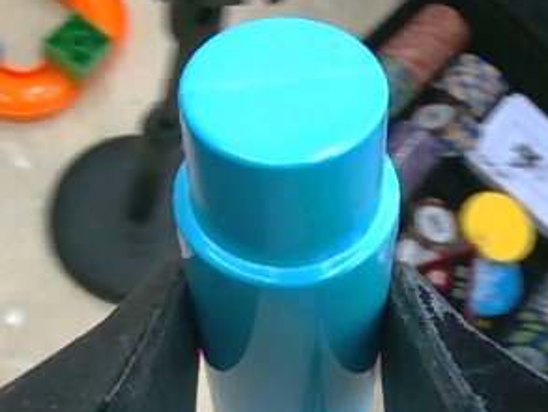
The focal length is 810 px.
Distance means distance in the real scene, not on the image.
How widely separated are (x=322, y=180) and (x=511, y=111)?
517 mm

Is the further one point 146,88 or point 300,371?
point 146,88

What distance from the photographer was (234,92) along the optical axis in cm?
9.5

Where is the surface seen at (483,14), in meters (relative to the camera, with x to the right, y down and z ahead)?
(0.155, -0.142, 0.592)

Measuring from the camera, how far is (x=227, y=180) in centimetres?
9.5

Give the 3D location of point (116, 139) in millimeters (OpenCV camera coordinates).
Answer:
(-99, -42, 516)

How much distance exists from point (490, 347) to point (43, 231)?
429 mm

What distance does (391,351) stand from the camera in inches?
4.77

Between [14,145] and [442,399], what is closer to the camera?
[442,399]

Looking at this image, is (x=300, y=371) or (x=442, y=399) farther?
(x=300, y=371)

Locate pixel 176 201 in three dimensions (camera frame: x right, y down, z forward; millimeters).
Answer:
(-13, -1, 114)

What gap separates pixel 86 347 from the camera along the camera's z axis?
100 mm

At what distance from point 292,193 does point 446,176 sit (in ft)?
1.580

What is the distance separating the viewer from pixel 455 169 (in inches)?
22.18

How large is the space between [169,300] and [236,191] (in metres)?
0.028

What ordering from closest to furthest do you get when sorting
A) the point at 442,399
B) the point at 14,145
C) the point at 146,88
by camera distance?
1. the point at 442,399
2. the point at 14,145
3. the point at 146,88

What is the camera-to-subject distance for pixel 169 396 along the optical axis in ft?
0.318

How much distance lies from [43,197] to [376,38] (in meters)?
0.251

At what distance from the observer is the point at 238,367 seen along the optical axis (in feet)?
0.411

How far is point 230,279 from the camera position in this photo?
10.7cm

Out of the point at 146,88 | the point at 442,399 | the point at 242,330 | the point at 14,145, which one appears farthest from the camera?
the point at 146,88

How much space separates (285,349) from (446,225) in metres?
0.443

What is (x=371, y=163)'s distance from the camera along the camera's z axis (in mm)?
98
